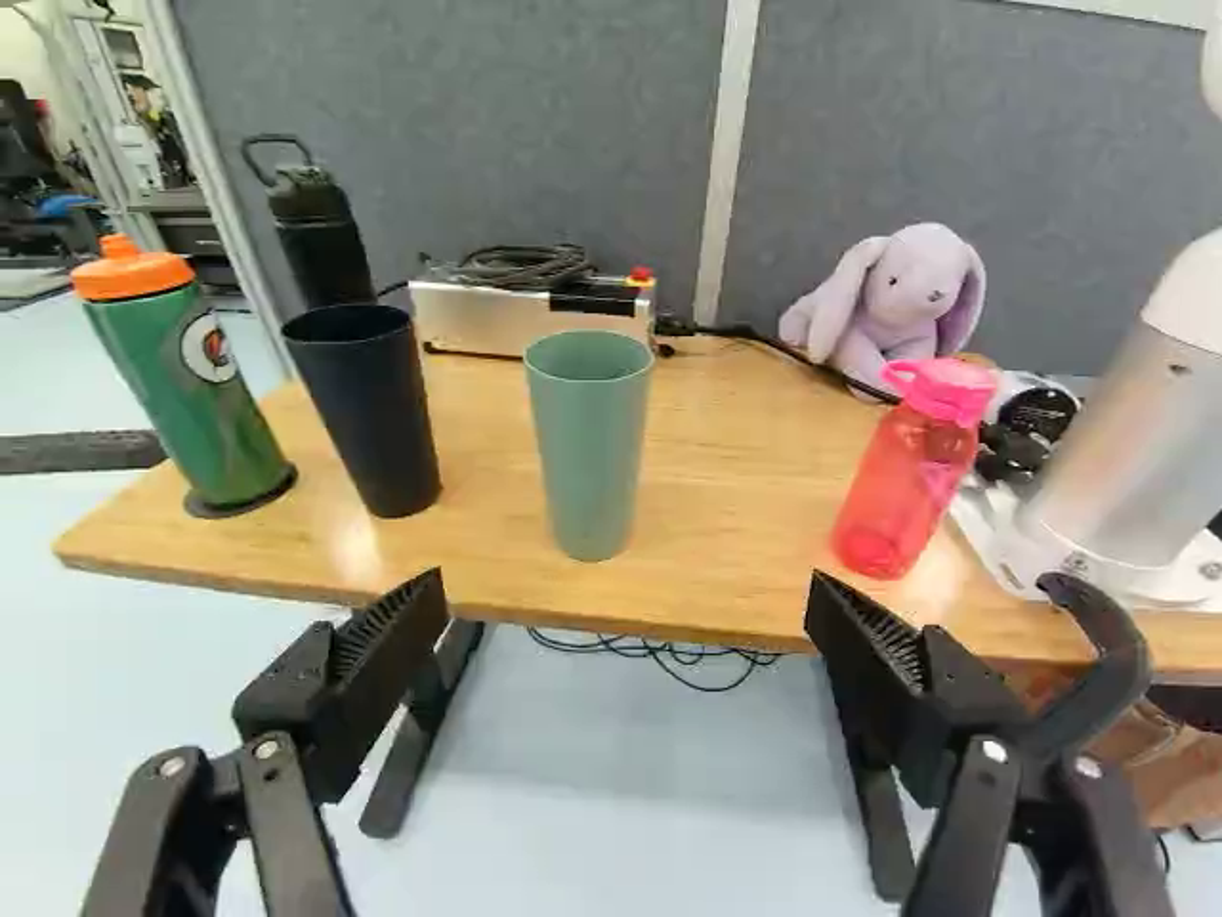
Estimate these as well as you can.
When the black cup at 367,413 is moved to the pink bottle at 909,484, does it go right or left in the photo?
Right

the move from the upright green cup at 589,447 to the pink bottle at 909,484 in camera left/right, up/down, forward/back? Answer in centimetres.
Right: 22.4 centimetres; down: 2.4 centimetres; forward: 1.7 centimetres

